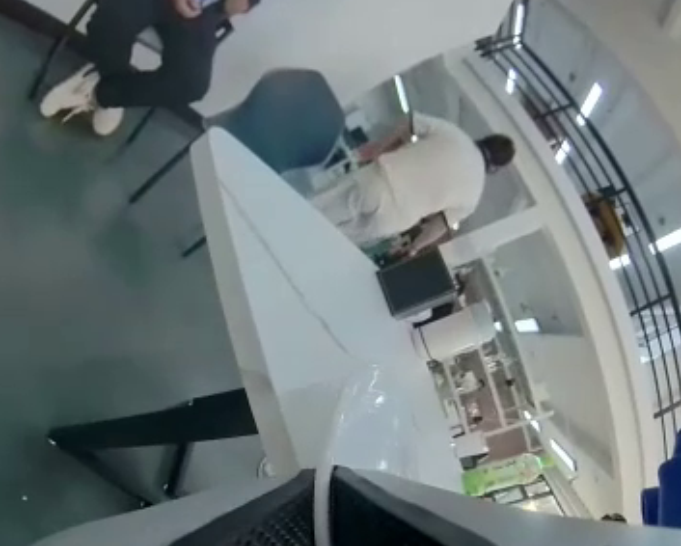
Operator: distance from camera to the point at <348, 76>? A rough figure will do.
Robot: Approx. 176 centimeters.
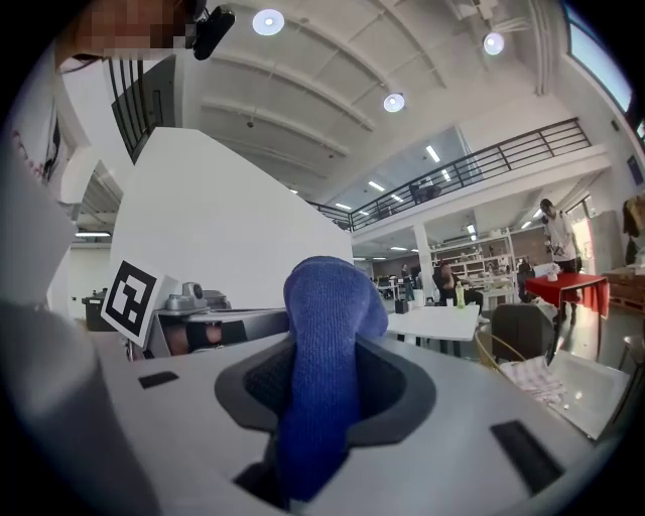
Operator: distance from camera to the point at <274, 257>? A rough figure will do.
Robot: Approx. 214 centimeters.
